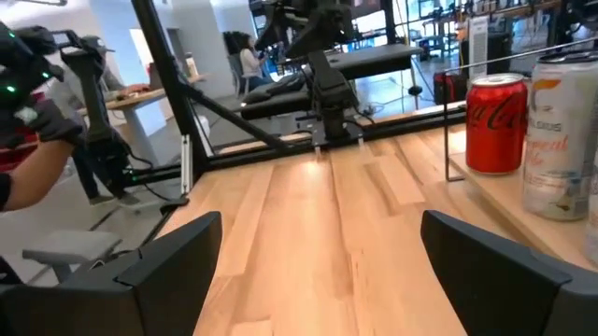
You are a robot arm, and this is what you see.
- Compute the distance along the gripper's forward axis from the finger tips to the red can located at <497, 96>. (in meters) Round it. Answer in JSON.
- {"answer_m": 0.27}
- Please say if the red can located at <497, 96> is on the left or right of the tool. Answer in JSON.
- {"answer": "right"}
